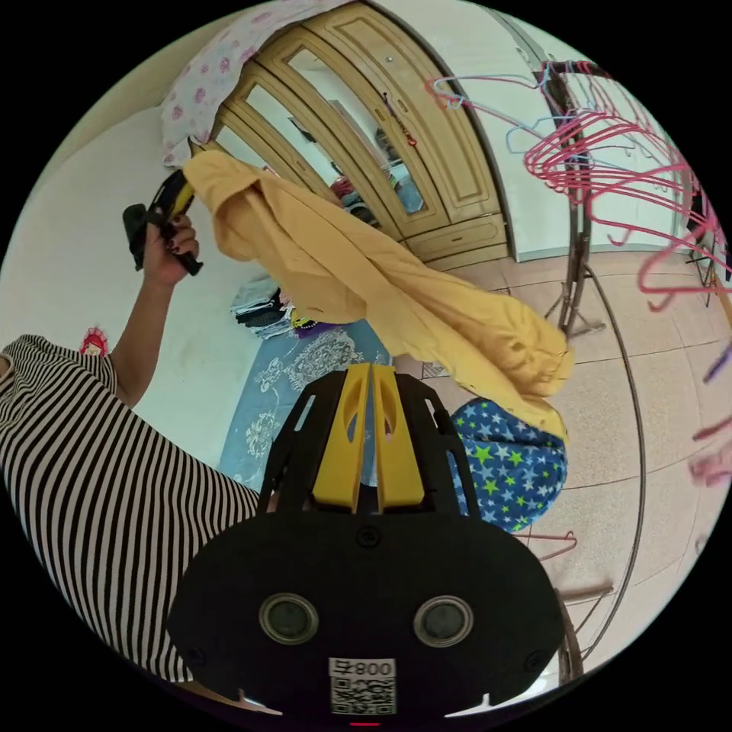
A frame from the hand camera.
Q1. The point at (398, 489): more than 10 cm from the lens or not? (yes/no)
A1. no

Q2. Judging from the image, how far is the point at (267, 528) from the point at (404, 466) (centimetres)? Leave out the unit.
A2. 4.8

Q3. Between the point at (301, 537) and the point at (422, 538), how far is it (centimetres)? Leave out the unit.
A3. 3.1

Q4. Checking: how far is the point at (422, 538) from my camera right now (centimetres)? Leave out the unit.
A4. 4.4

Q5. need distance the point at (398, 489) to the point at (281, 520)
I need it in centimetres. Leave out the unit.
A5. 3.7

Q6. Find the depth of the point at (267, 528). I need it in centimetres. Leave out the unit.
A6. 4.4

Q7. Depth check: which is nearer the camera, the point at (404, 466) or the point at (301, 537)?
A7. point at (301, 537)

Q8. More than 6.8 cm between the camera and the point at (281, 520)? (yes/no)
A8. no

